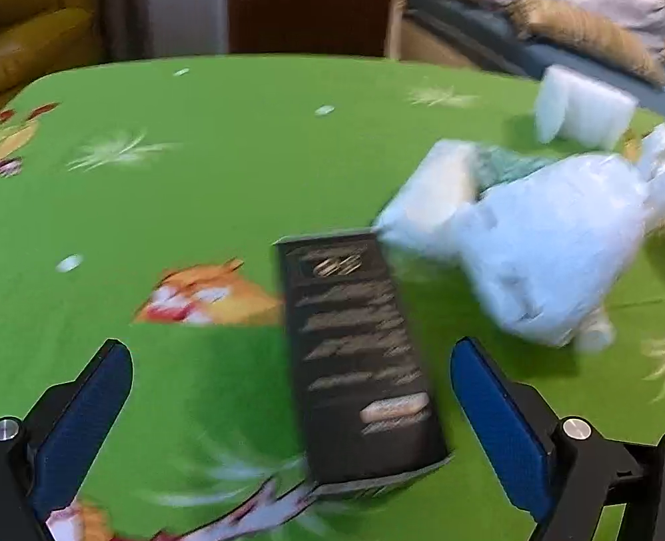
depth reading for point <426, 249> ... 18.9 cm.
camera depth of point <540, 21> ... 96.4 cm.
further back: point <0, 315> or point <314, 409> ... Point <0, 315>.
